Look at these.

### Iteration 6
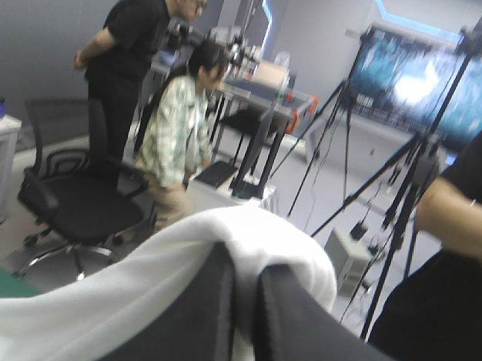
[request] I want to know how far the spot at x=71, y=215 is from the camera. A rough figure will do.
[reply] approx. 5 ft
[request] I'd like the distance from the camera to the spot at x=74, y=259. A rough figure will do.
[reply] approx. 7 ft
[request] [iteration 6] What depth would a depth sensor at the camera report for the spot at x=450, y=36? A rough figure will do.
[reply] approx. 14 ft

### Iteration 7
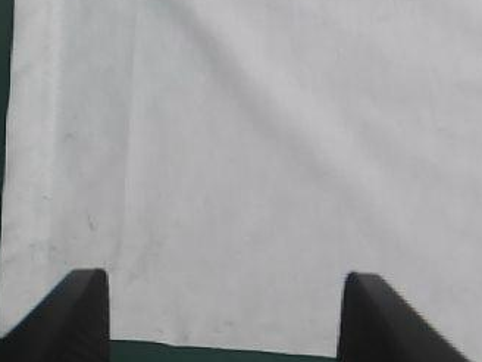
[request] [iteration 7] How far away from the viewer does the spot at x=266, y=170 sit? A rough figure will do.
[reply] approx. 1 ft
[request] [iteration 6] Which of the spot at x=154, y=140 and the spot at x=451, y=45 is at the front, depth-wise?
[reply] the spot at x=154, y=140
